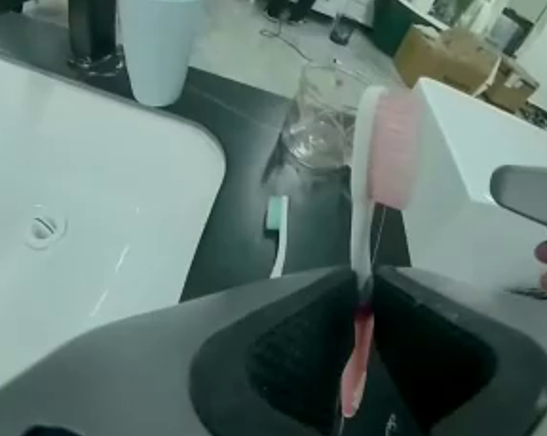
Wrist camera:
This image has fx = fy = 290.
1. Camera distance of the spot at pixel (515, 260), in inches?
~33.0 inches
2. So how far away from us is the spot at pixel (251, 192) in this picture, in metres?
~0.266 metres
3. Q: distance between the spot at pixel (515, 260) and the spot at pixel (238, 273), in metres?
~1.086 metres
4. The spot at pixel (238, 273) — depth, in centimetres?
~22.4 centimetres
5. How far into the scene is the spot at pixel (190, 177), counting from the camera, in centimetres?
~26.5 centimetres
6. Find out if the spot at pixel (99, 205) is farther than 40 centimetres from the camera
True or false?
false
